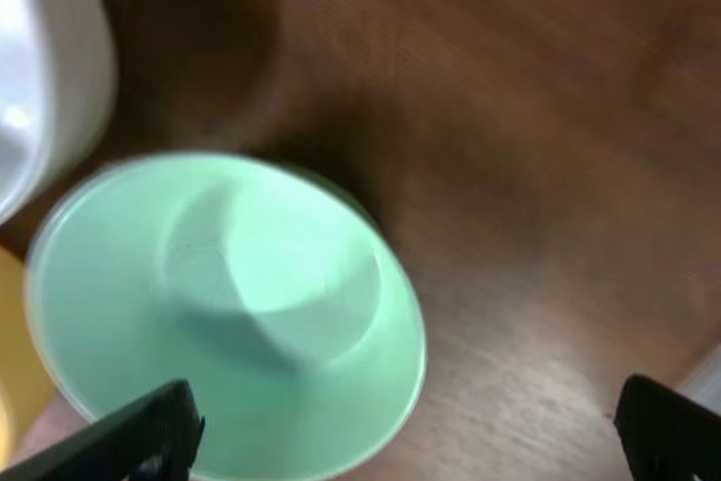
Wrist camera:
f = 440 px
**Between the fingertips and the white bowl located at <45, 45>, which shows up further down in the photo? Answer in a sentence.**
In the photo, the fingertips appear further down.

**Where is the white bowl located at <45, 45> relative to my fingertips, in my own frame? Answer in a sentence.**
To bring the fingertips to the white bowl located at <45, 45>, the gripper must move 88 millimetres to the left, 69 millimetres up and 45 millimetres forward.

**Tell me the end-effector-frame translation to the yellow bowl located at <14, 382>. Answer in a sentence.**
Measured from the fingertips in gripper coordinates, the yellow bowl located at <14, 382> lies 139 millimetres to the left, 38 millimetres down and 45 millimetres forward.

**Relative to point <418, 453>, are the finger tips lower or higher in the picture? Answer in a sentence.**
In the picture, the finger tips appear higher than point <418, 453>.

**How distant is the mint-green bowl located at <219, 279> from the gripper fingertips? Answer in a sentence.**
The mint-green bowl located at <219, 279> sits 113 millimetres from the gripper's fingertips.

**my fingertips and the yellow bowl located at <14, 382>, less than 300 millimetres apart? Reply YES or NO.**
YES

